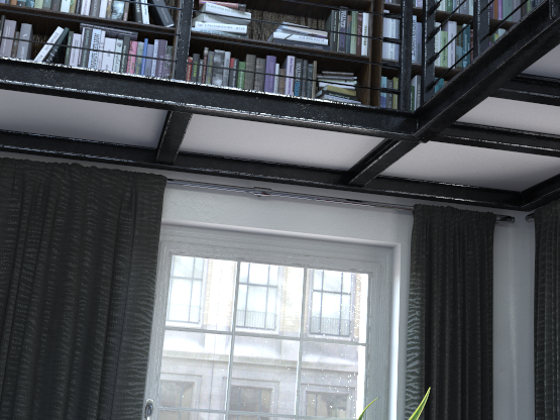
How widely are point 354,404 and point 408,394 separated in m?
0.28

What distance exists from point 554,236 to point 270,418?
149cm

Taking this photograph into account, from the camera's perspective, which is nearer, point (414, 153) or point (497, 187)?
point (414, 153)

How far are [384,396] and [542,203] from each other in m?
1.16

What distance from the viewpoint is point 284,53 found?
13.4 feet

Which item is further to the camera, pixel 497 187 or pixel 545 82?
pixel 497 187

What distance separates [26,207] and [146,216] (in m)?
0.51

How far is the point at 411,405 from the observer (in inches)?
158

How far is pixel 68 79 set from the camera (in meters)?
3.12

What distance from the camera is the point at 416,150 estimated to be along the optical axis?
378cm

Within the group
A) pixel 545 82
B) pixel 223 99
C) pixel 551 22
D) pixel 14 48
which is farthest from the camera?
pixel 14 48

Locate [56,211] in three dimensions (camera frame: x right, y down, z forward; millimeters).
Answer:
(-958, 5, 3841)

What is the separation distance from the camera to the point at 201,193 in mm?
4086

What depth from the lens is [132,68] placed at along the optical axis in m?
3.88

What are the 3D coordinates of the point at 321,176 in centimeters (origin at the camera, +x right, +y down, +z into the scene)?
(19, -16, 416)

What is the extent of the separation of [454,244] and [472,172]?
0.36 meters

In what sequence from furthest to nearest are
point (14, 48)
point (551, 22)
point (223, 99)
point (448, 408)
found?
point (448, 408)
point (14, 48)
point (223, 99)
point (551, 22)

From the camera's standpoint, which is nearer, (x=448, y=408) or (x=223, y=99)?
(x=223, y=99)

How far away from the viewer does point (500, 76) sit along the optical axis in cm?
268

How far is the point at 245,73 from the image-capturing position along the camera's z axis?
3970 mm

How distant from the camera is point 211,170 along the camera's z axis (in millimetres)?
4031

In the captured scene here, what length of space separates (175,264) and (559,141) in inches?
70.3

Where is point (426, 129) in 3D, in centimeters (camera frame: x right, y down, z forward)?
(53, -29, 324)
